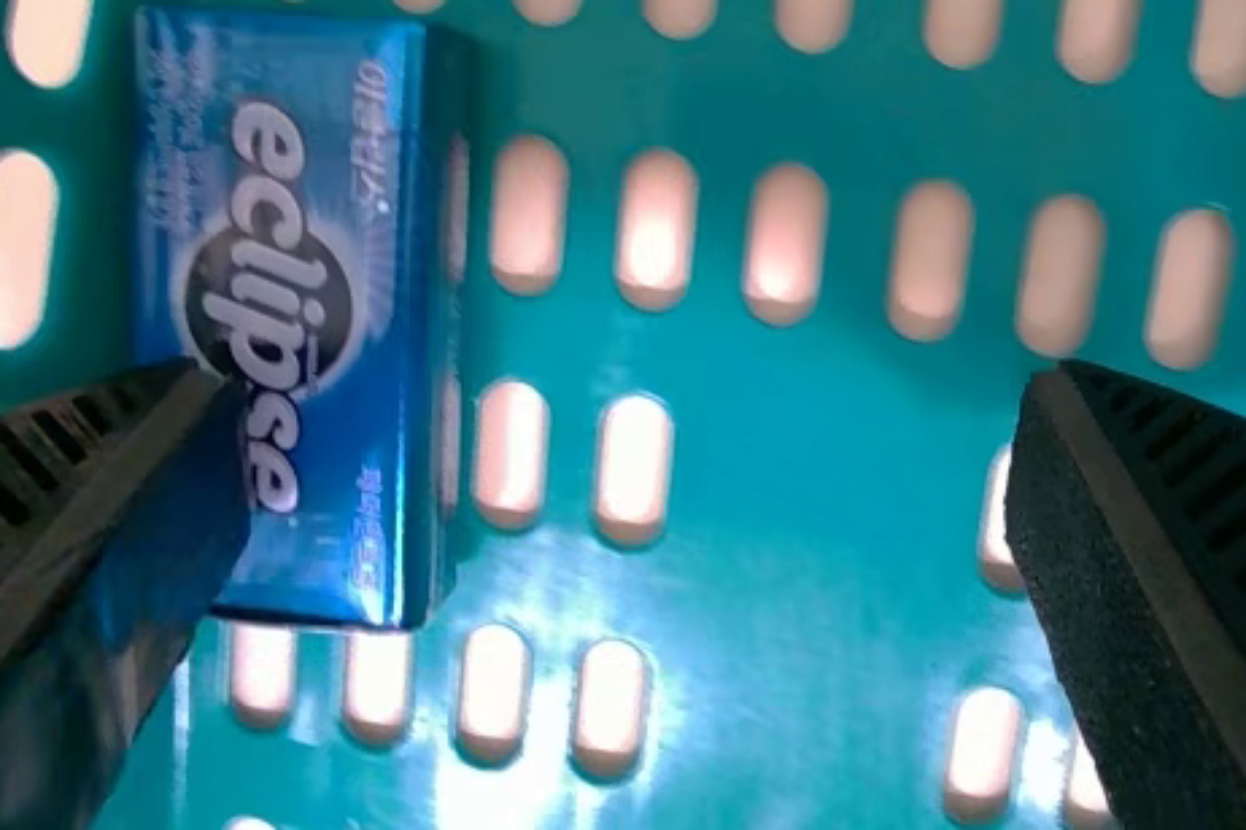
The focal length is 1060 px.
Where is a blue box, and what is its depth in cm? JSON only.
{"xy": [303, 141], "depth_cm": 12.0}
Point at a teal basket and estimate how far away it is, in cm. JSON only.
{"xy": [956, 28], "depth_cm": 13.2}
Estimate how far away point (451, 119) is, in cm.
12.8
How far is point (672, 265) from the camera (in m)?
0.137
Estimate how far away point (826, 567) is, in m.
0.143
